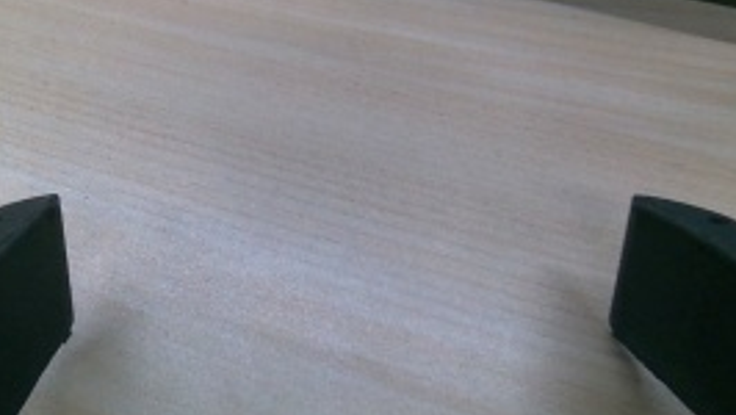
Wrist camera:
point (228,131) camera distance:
11.8 cm
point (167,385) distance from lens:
9.5 cm
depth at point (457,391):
10.0 cm
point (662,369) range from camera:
8.9 cm
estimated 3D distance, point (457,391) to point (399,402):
1.0 cm
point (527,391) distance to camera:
10.1 cm
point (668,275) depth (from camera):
8.2 cm
